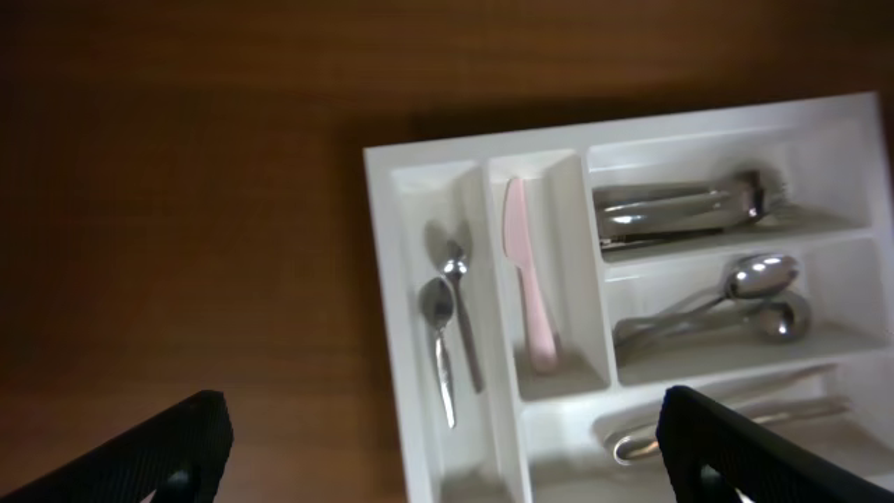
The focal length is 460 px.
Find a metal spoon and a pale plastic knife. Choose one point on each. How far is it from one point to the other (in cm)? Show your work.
Metal spoon: at (761, 274), depth ≈ 39.8 cm
Pale plastic knife: at (517, 235), depth ≈ 40.9 cm
Offset across the image ≈ 21.8 cm
Depth offset = 40.9 - 39.8 = 1.1 cm
Total distance = √(offset across the image² + depth offset²) = √(21.8² + 1.1²) = 21.8 cm
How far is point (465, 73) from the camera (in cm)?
41.3
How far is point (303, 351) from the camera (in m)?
0.40
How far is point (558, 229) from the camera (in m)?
0.41
